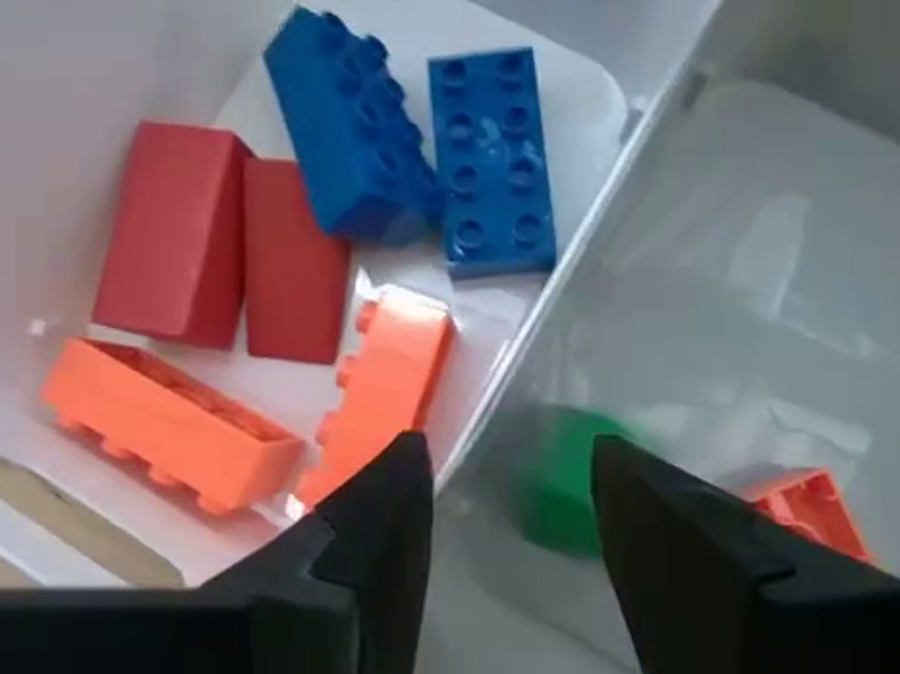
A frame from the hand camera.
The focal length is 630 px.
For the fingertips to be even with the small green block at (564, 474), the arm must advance six centimetres.
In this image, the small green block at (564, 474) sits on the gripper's right.
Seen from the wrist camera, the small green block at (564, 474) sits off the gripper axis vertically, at four centimetres down.
